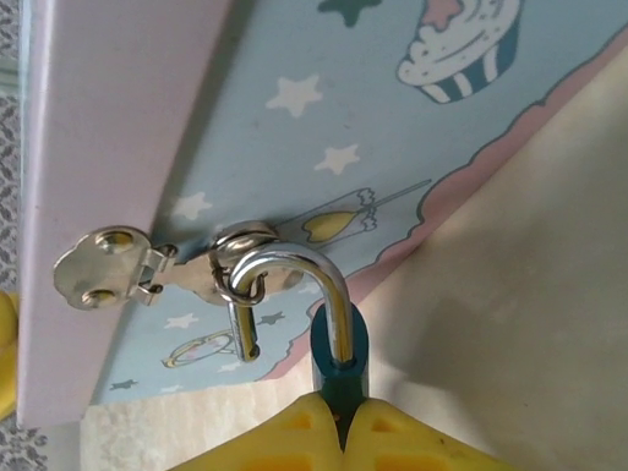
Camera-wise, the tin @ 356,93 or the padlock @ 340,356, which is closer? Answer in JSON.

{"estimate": "tin"}

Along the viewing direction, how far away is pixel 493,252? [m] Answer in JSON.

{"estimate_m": 0.090}

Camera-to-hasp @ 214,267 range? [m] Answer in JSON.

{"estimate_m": 0.086}

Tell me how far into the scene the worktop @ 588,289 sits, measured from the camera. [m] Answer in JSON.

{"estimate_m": 0.074}

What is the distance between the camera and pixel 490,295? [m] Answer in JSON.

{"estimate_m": 0.090}

